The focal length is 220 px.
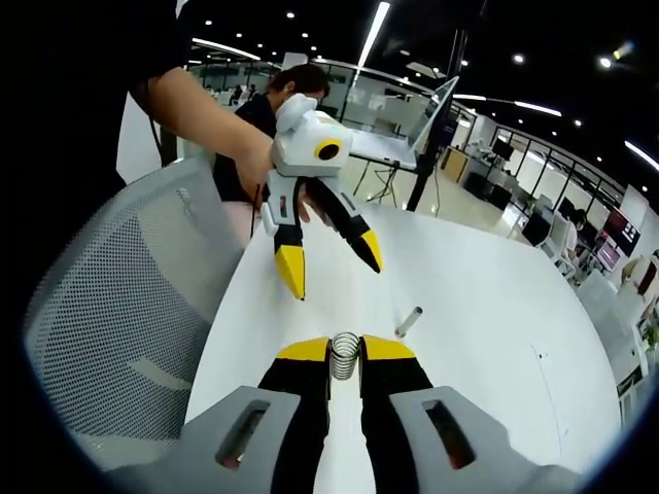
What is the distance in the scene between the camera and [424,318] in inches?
12.26

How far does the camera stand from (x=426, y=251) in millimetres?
468

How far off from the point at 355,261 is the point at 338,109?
5716 mm

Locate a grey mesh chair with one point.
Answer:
(135,309)

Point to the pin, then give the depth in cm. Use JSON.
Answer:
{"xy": [408, 321], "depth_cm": 25.8}

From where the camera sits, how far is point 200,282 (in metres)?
0.25

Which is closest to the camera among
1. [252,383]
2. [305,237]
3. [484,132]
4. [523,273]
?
[252,383]

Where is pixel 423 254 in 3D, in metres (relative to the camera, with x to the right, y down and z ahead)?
(0.189, 0.023, 0.456)

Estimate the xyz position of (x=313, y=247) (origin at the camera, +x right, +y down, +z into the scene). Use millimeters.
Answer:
(-43, 6, 395)

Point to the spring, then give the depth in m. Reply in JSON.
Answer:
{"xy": [346, 356], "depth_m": 0.108}

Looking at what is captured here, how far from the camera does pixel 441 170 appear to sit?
493.8 cm

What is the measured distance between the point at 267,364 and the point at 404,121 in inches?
231.23

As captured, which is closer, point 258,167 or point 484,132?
point 258,167

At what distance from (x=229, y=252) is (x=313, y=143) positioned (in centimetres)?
22.3

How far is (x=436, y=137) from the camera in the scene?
567 millimetres

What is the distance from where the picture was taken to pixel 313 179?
9.67 inches

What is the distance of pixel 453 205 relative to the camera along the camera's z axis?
3.27 m

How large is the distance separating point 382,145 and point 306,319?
50.5cm

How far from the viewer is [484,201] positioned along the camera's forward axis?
13.738 ft

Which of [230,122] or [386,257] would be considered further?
[386,257]
